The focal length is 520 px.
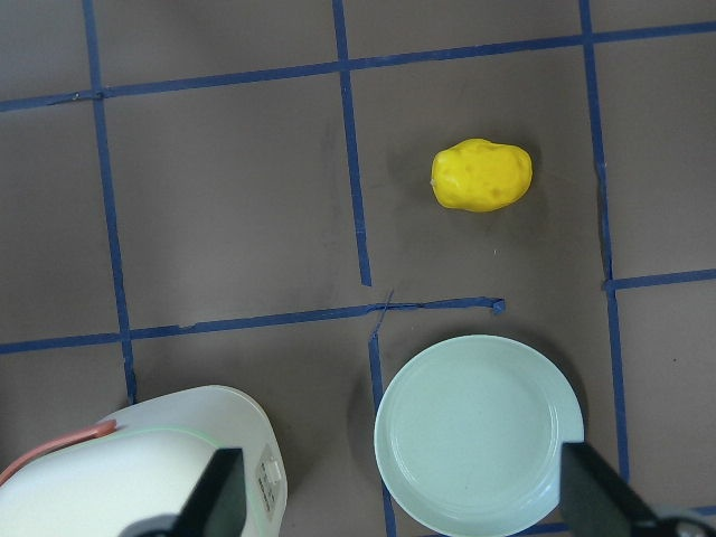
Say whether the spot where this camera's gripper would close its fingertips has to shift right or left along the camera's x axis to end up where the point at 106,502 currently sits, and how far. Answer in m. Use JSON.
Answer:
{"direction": "left", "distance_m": 0.179}

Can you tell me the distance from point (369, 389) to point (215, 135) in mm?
294

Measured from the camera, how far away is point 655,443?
0.52 m

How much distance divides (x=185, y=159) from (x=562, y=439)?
459 mm

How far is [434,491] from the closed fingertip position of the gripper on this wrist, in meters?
0.39

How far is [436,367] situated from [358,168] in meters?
0.21

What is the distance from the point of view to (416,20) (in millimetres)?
503

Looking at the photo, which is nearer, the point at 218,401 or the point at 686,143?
the point at 218,401

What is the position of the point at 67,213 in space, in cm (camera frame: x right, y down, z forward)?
(-29.0, -5.5, 51.5)

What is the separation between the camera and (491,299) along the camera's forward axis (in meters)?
0.52

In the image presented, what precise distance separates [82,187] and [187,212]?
0.11m

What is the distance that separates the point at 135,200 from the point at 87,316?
126 millimetres

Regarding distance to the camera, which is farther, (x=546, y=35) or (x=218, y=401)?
(x=546, y=35)

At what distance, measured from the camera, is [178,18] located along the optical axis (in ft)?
1.66

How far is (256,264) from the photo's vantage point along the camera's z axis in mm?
517

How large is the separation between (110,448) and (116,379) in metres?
0.19

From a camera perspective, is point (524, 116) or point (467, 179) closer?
point (467, 179)

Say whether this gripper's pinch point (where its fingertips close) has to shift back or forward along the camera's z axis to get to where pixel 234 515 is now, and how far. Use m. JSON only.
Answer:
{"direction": "back", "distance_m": 0.025}

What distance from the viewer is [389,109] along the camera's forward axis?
0.51m

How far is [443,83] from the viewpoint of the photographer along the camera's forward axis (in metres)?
0.51

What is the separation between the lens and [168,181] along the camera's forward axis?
1.684 feet

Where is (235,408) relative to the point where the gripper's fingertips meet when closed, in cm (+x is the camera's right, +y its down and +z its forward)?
(-11.9, 6.3, 28.8)

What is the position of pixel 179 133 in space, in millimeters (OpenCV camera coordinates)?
(-177, -132, 511)

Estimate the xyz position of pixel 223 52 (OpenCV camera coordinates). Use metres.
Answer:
(-0.134, -0.211, 0.507)

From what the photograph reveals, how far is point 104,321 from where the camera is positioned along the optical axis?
52.1 centimetres
